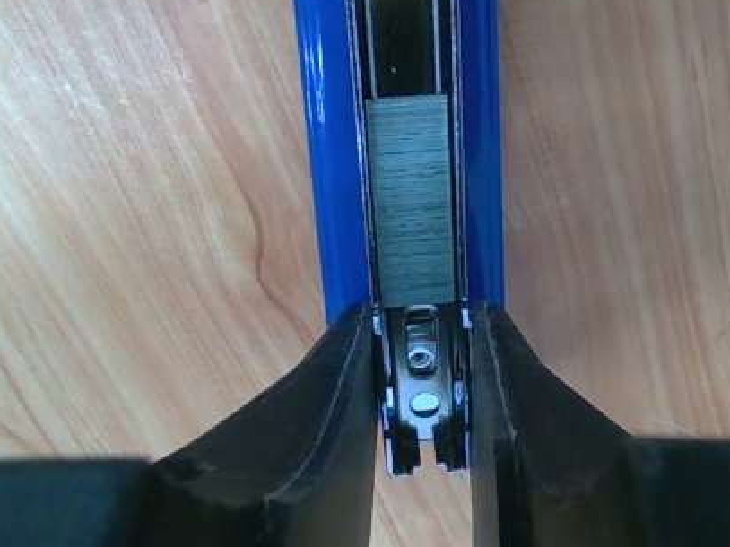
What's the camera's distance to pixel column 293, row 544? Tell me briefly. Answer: About 2.9 inches from the camera.
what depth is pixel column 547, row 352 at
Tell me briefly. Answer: That's 6.7 inches.
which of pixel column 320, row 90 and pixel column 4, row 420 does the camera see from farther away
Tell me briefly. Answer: It would be pixel column 4, row 420.
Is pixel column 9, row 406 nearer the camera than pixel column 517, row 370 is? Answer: No.
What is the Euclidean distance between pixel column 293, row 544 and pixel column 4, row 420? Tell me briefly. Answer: Best guess: 4.8 inches.
